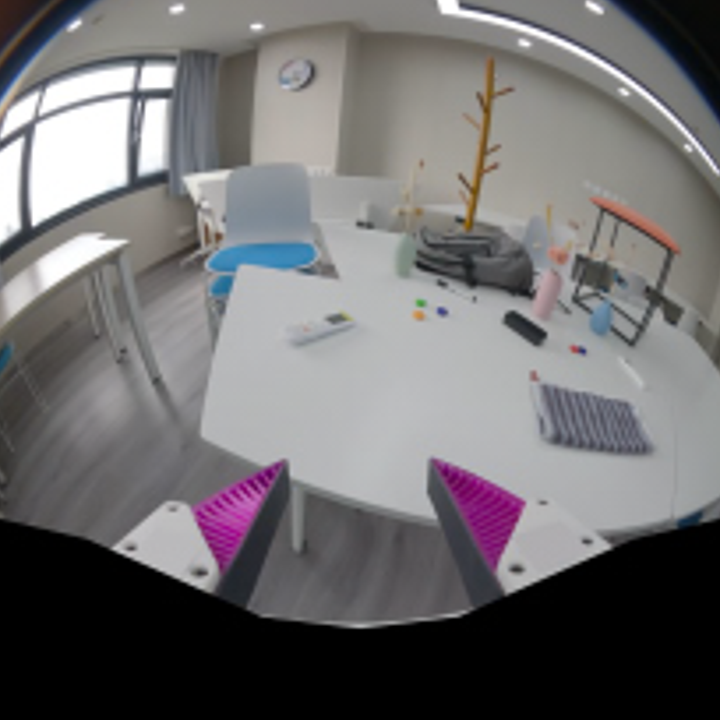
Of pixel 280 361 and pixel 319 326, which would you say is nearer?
pixel 280 361

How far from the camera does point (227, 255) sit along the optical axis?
45.44 inches

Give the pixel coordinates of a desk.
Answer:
(54, 291)

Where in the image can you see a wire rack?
(630, 266)

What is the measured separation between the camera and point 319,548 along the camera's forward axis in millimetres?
990

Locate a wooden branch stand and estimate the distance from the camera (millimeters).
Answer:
[485, 142], 1132 millimeters

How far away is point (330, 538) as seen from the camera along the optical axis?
1031 millimetres

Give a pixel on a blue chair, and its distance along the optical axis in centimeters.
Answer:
(266, 255), 116.6 centimeters

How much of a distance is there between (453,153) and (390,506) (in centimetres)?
300.4

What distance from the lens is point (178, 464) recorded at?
3.782ft

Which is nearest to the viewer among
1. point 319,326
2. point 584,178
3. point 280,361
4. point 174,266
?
point 280,361

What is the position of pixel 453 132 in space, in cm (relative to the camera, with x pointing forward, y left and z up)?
(219.3, -87.6, 210.9)

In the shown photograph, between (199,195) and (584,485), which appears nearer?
(584,485)

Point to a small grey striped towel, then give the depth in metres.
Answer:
[594,418], 0.503 metres

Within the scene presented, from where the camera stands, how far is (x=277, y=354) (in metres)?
0.600

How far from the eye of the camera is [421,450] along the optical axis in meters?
0.448

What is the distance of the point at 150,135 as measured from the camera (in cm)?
180.4

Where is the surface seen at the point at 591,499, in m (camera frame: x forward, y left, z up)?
(0.362, -0.385, -0.239)

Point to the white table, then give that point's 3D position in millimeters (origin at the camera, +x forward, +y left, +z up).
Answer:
[390,397], at (534, -52, -65)

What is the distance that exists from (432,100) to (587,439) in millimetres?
3032

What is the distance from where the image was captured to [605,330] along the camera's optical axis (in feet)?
2.646

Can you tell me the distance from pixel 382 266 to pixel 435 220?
6.487 ft

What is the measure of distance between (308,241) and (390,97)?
216.5 centimetres
